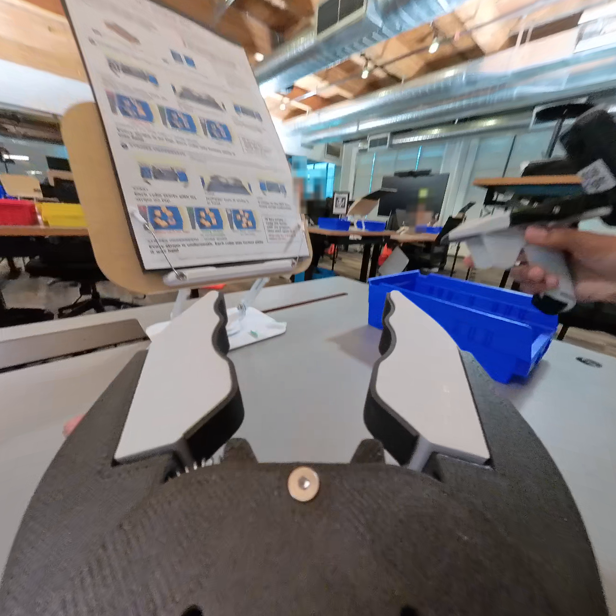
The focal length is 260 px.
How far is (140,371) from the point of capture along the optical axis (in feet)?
0.26

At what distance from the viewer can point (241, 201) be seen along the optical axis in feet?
1.35

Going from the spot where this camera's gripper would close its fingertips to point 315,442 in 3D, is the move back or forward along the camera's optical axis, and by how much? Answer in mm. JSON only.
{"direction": "forward", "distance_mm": 130}

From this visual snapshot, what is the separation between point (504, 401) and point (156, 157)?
43.1 centimetres

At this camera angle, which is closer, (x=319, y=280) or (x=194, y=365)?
(x=194, y=365)

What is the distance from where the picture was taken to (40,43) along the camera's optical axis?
418.3cm

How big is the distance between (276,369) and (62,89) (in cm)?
769.3

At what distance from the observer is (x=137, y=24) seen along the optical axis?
0.38 m

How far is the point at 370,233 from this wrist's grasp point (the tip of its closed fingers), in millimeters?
2806

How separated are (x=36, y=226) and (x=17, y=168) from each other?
4.32 m

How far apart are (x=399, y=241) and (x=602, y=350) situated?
203.6 cm

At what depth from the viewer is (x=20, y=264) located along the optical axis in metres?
3.39

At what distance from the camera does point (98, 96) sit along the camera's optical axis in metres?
0.31

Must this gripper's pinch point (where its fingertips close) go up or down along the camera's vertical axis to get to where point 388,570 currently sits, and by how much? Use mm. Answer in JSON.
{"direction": "down", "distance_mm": 50}

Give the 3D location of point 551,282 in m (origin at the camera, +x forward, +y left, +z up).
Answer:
(0.284, -0.268, 0.028)

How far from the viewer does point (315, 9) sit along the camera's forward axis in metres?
3.07

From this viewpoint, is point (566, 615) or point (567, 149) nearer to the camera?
point (566, 615)

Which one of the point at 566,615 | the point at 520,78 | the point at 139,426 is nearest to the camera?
the point at 566,615

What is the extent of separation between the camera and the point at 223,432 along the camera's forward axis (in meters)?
0.07

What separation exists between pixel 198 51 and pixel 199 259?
37.8 cm

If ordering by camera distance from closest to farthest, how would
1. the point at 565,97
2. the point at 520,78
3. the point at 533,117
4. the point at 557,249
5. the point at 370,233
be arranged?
1. the point at 557,249
2. the point at 370,233
3. the point at 520,78
4. the point at 565,97
5. the point at 533,117

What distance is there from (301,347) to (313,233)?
2.40 metres

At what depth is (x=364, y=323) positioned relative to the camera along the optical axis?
0.59 meters

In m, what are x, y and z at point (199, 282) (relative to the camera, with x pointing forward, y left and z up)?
(0.357, 0.150, 0.035)

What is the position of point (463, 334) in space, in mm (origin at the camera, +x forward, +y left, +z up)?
(423, -255, -43)

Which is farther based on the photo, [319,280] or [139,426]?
[319,280]

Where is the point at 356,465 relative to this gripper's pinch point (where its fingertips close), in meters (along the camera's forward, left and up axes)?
(-0.092, -0.011, -0.041)
